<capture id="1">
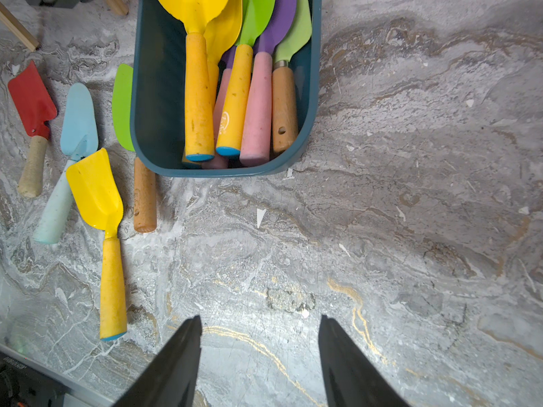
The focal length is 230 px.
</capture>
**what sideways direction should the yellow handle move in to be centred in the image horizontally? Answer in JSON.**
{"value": "right"}

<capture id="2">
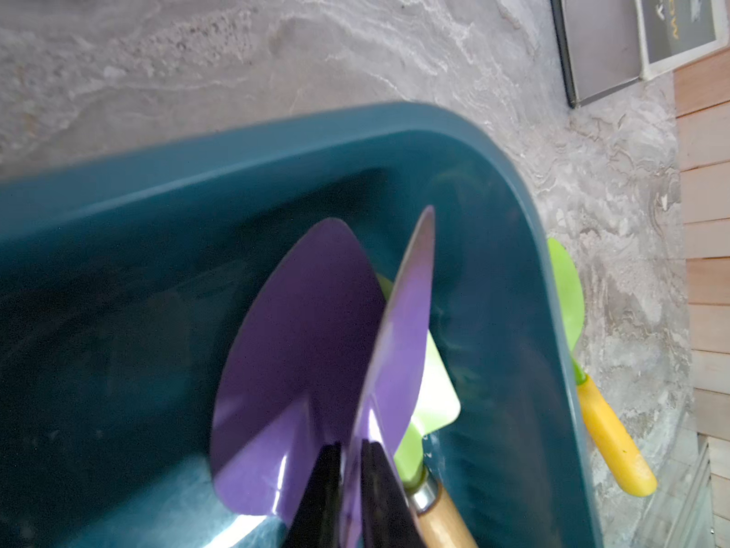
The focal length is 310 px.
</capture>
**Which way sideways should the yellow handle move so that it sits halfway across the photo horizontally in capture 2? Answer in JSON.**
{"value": "left"}

